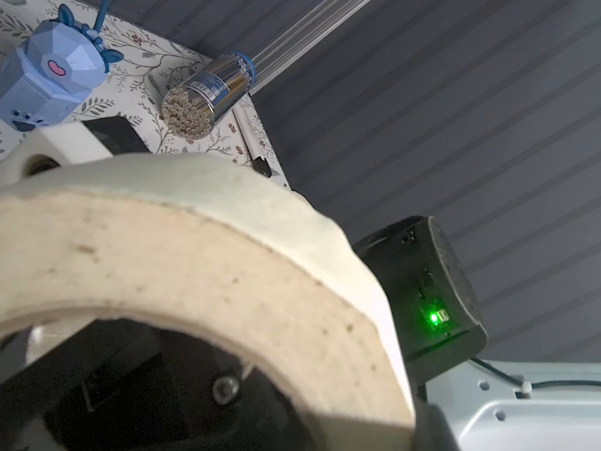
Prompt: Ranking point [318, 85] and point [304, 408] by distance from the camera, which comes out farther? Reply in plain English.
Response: My answer is point [318, 85].

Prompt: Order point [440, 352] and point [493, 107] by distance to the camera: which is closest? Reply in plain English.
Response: Looks like point [440, 352].

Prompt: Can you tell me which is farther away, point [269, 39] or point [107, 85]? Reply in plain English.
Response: Point [269, 39] is the more distant one.

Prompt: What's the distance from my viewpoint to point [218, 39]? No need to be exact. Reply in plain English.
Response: Approximately 763 mm.

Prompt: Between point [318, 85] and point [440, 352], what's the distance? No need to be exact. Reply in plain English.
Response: About 720 mm, straight-line.

